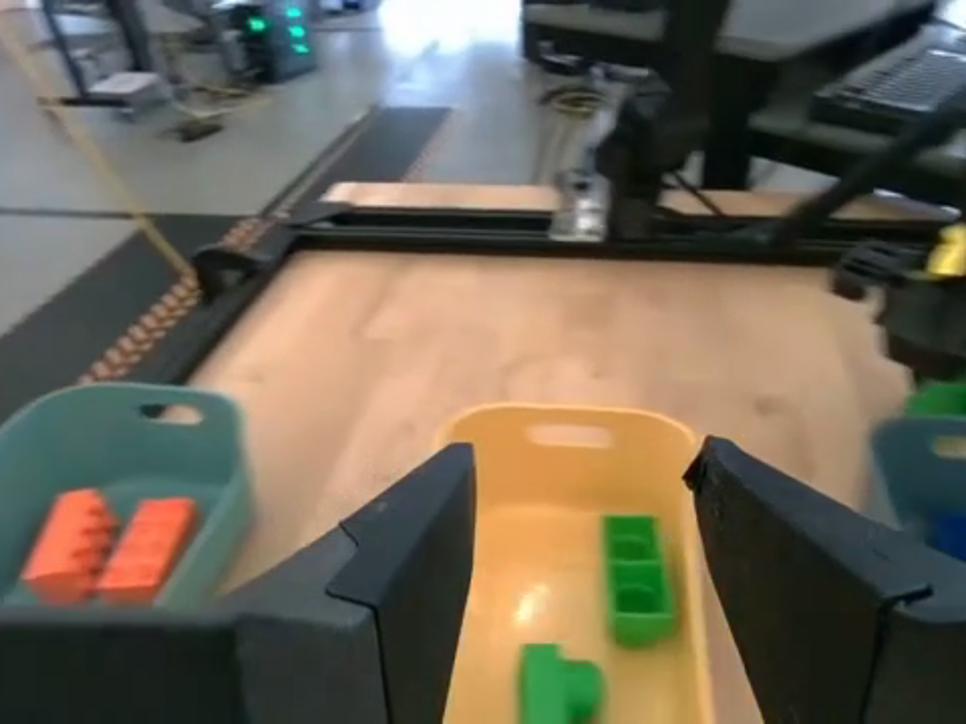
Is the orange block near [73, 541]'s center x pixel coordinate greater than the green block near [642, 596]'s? No.
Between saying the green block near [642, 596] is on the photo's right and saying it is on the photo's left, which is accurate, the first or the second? The first.
